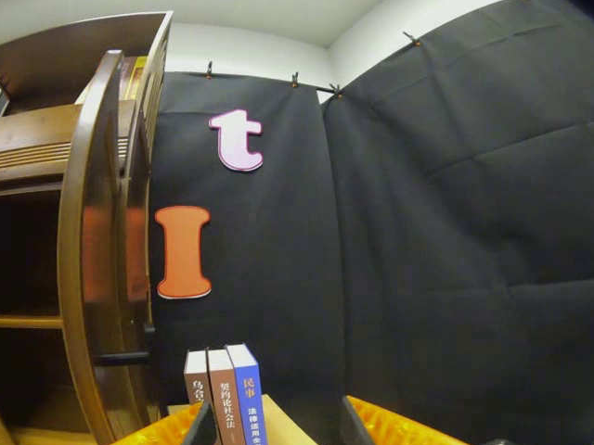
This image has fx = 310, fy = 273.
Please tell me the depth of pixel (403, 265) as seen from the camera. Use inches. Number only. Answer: 33.7
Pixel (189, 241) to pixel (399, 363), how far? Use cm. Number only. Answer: 79.4
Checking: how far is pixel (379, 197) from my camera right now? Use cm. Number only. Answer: 99.5
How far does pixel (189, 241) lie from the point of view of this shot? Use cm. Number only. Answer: 89.4
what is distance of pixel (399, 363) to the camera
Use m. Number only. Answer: 0.780
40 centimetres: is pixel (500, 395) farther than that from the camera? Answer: Yes.
